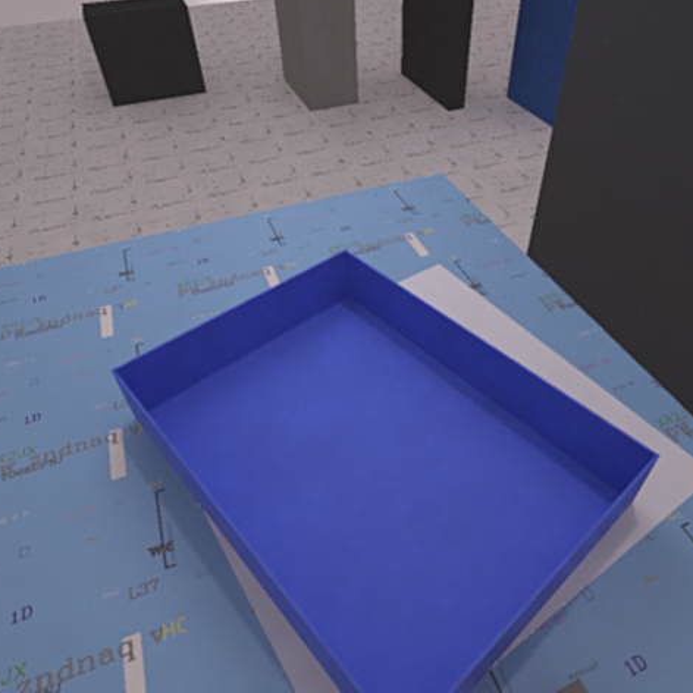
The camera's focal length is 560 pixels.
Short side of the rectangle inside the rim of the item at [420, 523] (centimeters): 26
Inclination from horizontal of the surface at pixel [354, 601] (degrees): 0
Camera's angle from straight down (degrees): 46
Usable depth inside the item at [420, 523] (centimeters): 7
